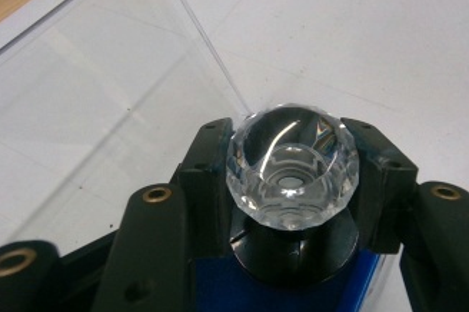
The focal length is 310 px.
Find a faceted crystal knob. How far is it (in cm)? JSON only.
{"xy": [306, 193], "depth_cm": 8.0}
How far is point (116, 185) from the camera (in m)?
0.164
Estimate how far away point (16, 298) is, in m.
0.050
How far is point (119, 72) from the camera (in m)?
0.203
